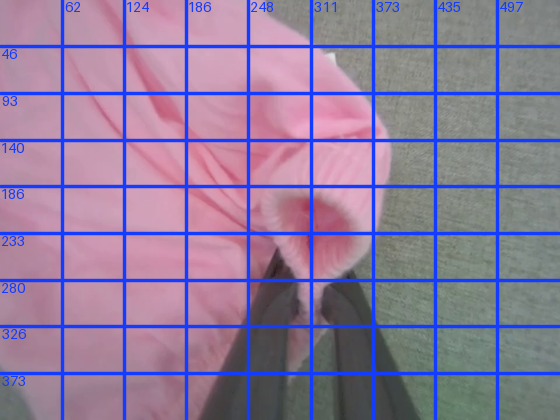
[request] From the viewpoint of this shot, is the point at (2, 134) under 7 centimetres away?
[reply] no
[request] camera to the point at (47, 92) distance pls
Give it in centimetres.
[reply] 11.8
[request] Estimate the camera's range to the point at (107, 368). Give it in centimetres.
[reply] 10.1
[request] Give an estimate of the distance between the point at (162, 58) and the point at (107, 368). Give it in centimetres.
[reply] 11.1
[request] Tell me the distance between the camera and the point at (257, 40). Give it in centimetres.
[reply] 10.2
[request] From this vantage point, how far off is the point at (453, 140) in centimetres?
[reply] 9.2
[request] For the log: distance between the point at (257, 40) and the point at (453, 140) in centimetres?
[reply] 7.6
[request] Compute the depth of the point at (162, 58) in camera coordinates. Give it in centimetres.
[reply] 10.7
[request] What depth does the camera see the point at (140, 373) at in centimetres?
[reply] 10.0
